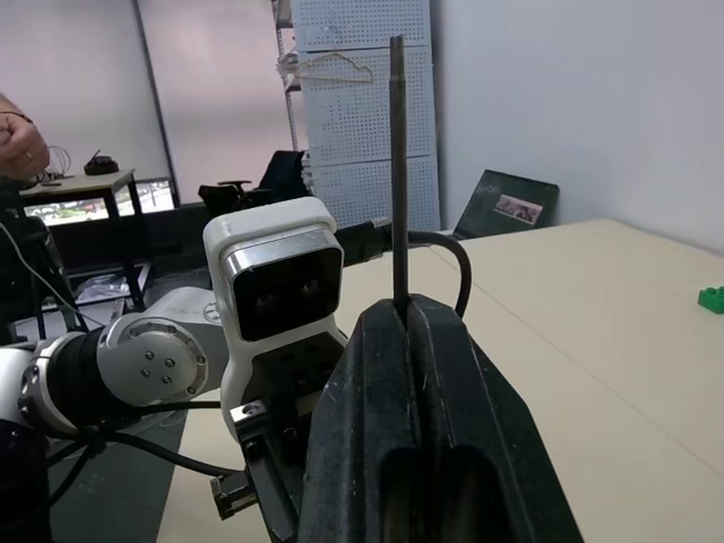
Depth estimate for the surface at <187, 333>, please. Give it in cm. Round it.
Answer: That's 23 cm.
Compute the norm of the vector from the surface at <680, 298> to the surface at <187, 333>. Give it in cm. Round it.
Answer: Around 57 cm, point to point.
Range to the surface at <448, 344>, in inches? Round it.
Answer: 3 in.
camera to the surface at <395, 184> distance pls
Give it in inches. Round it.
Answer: 4 in from the camera.
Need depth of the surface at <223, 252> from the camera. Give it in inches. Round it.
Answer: It's 6 in away.
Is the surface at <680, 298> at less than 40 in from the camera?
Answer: yes
